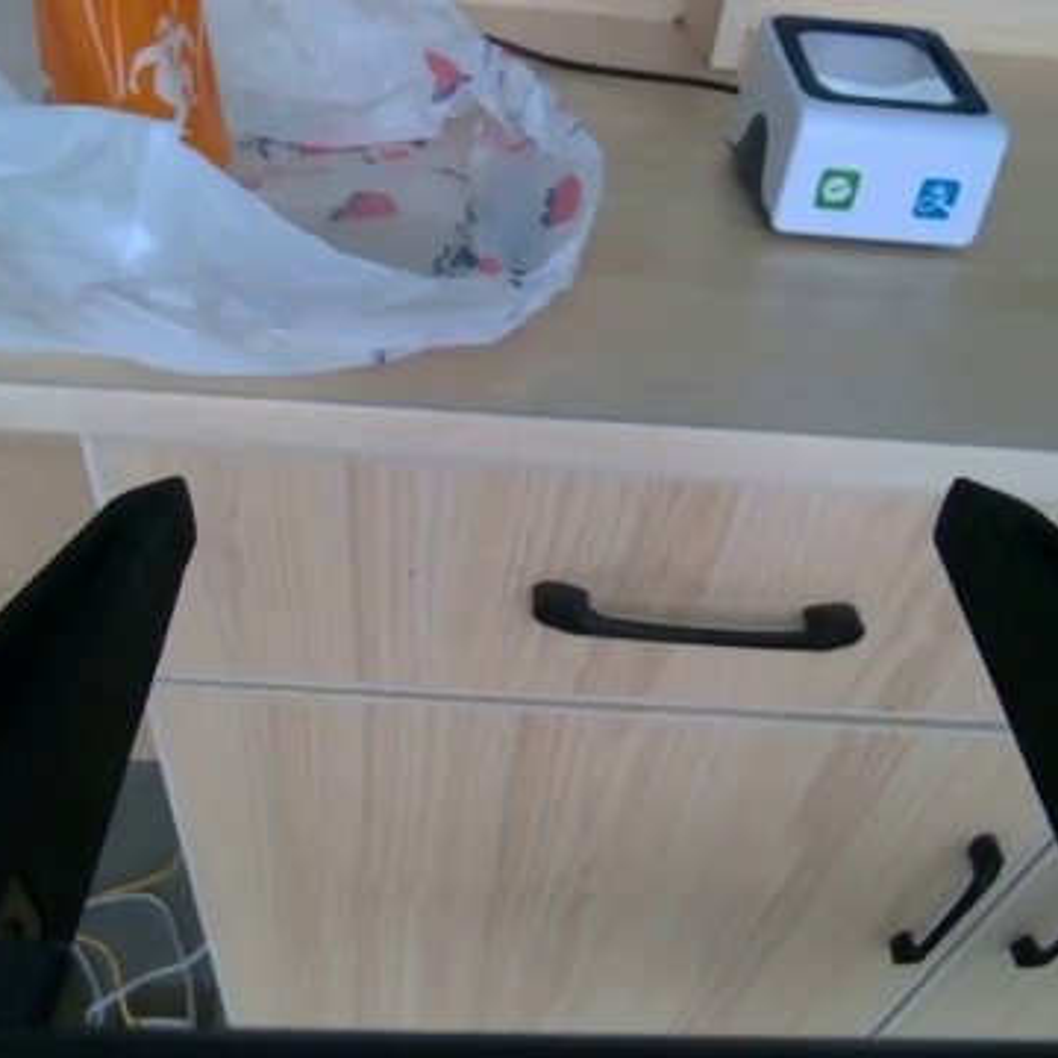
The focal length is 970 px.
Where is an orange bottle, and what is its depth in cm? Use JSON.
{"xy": [127, 54], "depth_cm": 34.4}
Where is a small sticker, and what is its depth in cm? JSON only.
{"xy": [839, 186], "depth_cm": 42.6}
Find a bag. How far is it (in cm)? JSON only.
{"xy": [48, 233], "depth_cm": 24.9}
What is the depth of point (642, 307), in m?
0.381
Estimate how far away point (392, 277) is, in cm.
28.7
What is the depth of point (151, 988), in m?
1.078
